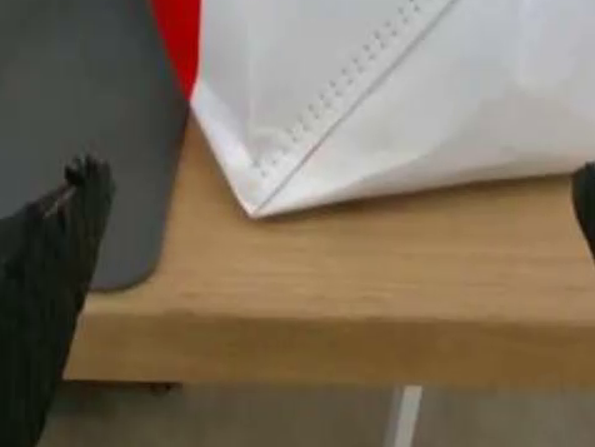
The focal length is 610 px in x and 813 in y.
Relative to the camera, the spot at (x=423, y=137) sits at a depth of 23 cm.
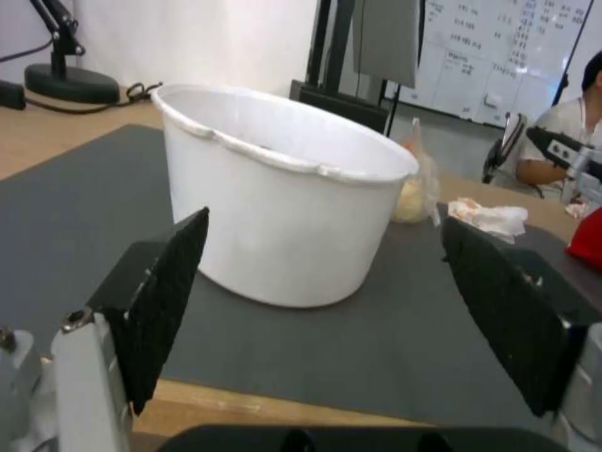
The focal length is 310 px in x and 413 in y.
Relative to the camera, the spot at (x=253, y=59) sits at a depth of 74 cm.
